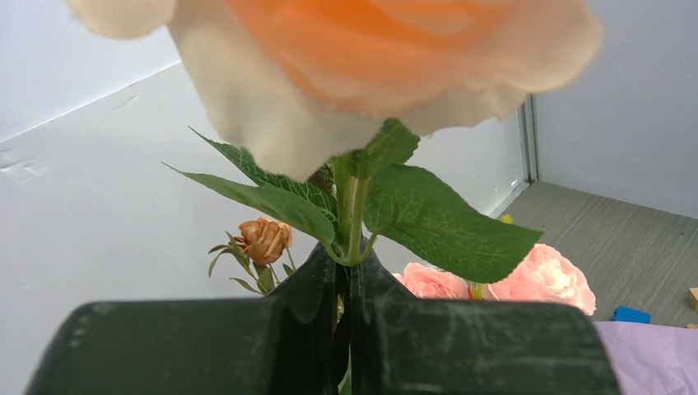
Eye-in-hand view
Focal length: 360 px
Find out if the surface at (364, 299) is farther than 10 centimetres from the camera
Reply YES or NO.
NO.
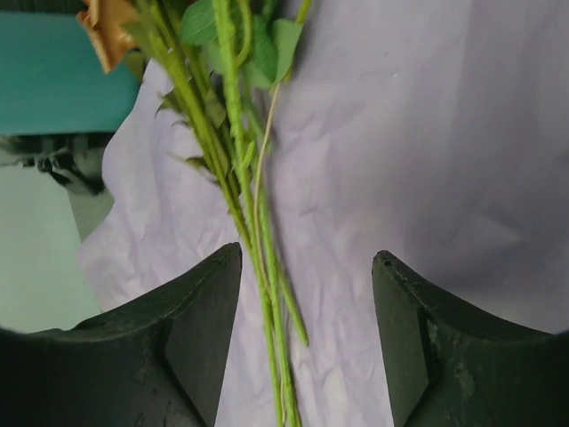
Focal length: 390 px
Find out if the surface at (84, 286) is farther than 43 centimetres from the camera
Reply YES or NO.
YES.
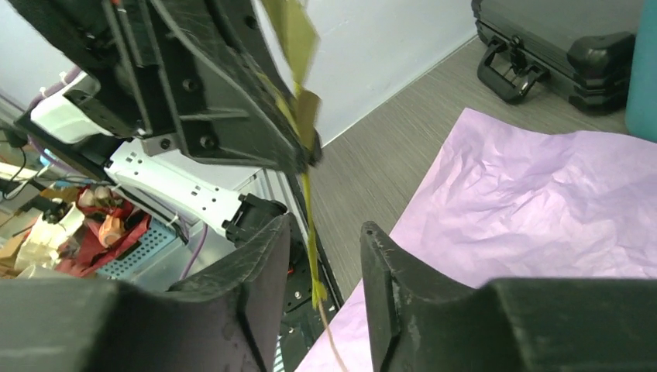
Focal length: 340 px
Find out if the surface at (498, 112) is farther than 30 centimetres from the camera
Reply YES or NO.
YES.
